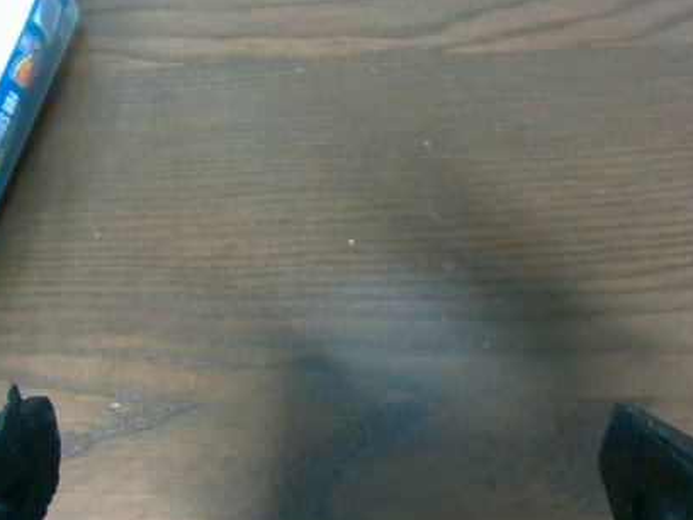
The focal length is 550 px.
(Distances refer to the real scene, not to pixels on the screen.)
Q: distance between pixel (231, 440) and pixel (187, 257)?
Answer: Approximately 7.8 centimetres.
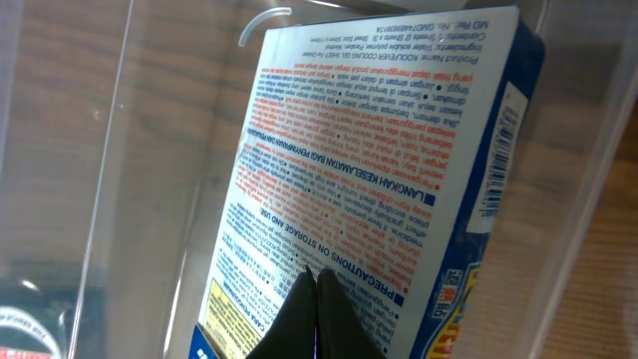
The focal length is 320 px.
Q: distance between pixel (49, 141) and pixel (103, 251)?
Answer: Approximately 6.9 centimetres.
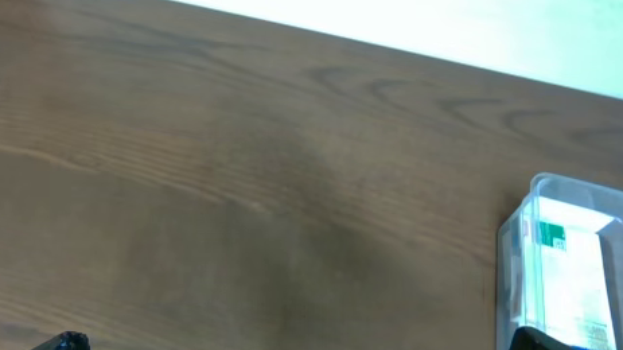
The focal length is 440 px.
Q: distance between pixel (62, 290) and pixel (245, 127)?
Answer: Approximately 29.3 centimetres.
